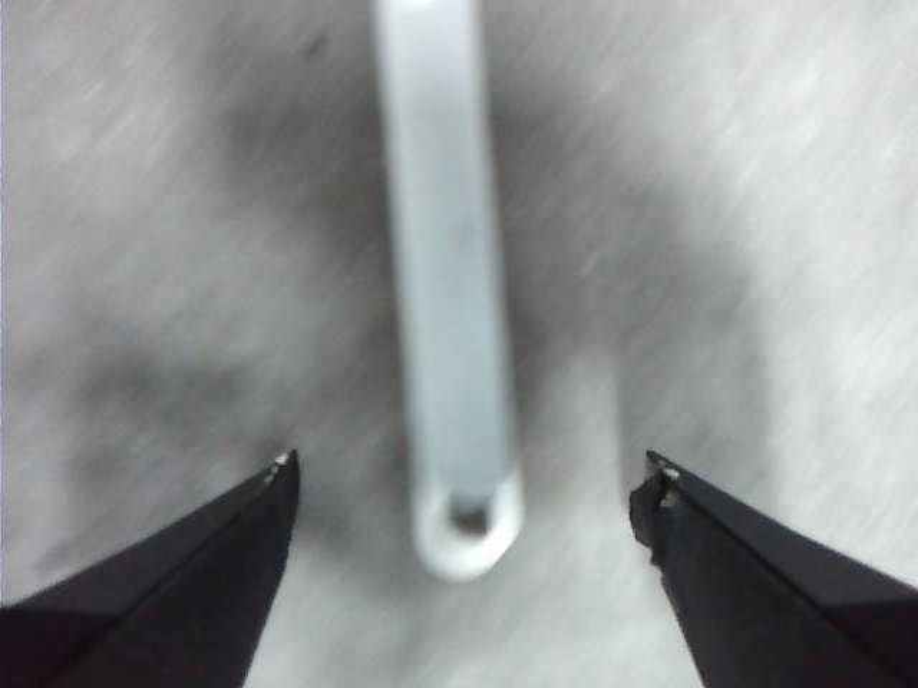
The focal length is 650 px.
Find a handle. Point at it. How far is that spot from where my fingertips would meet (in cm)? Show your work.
Where the fingertips would meet: at (469, 476), depth ≈ 13.3 cm
Handle: at (443, 287), depth ≈ 14.3 cm
Ahead = object depth − fingertip depth = 14.3 − 13.3 = 1.0 cm
Right of the fingertips ≈ -0.6 cm
Down from the fingertips ≈ -4.0 cm
Straight-line distance = √(ahead² + right² + down²) = √(1.0² + (-0.6)² + (-4.0)²) = 4.2 cm
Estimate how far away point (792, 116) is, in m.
0.16
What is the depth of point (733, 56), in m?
0.16
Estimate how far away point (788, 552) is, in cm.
9.1
